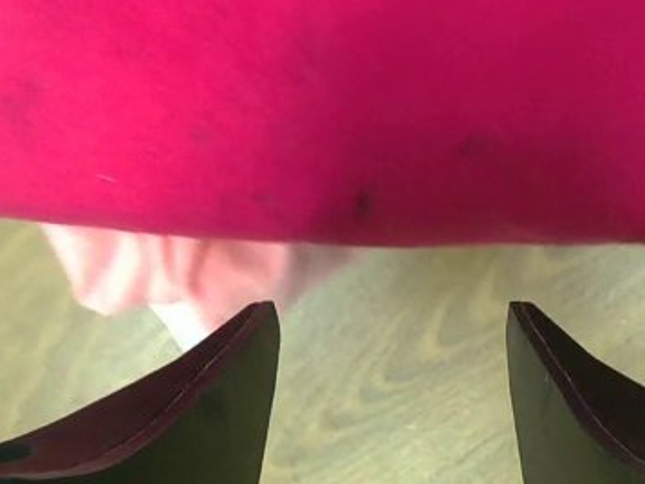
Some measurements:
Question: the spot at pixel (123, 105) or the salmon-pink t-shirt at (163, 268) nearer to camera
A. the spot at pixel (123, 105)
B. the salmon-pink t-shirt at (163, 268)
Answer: A.

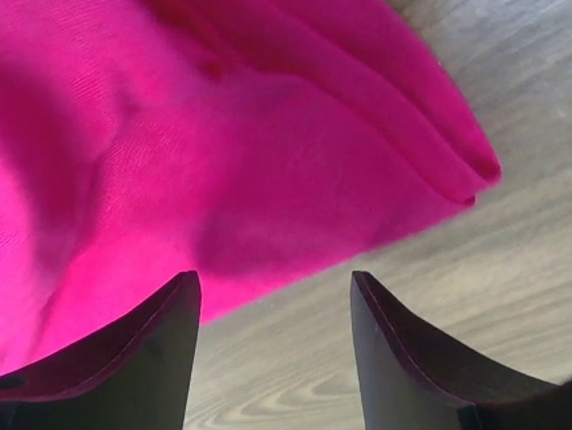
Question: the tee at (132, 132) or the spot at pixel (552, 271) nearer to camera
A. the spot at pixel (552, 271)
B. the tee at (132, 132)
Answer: B.

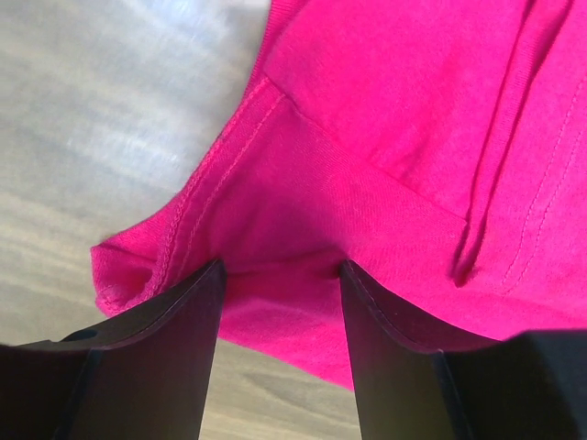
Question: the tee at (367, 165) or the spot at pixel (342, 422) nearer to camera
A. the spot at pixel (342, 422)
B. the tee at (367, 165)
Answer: B.

